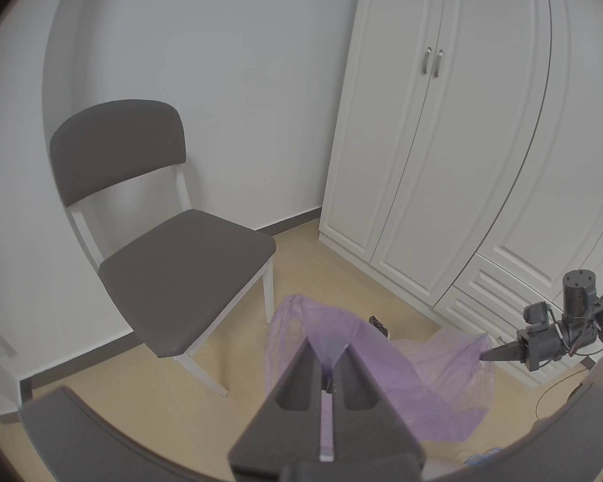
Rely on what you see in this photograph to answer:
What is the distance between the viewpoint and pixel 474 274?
0.573 m

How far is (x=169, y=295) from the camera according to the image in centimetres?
34.8

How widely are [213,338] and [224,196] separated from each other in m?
0.636

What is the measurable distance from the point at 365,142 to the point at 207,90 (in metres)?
0.696

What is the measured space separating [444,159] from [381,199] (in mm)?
328

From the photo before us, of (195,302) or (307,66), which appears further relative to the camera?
(307,66)

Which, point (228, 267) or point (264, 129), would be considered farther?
point (264, 129)

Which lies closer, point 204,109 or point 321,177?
point 204,109

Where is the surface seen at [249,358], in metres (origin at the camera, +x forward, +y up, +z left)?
(0.650, -0.439, 0.201)

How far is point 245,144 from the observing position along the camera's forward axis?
0.824 metres

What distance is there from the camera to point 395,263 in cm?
87.0

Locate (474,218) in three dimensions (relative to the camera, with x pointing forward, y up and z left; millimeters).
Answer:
(528, 80, -622)

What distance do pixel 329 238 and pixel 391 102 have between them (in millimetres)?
815

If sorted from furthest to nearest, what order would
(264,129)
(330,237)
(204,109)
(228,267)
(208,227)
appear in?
(330,237) > (264,129) > (204,109) > (208,227) > (228,267)

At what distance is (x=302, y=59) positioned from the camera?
72.3 cm

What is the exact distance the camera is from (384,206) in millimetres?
811

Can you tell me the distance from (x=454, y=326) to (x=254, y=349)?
91.5 cm

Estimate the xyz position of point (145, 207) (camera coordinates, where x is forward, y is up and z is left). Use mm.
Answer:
(664, 129, 639)

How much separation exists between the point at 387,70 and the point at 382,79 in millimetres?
44

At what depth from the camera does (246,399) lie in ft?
1.737

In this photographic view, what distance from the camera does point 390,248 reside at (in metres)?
0.866

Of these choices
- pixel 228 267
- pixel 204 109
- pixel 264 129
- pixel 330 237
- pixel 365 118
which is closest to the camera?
pixel 228 267

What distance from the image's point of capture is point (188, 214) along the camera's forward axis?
0.585 meters
